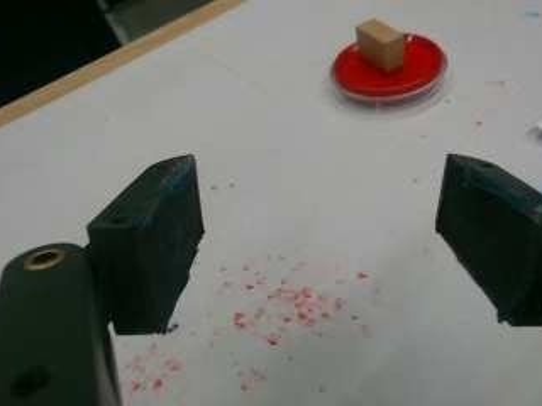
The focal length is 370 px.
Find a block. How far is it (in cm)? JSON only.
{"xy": [380, 44], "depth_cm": 23.4}
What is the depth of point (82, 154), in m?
0.28
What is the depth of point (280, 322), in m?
0.17
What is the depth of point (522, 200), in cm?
8.0
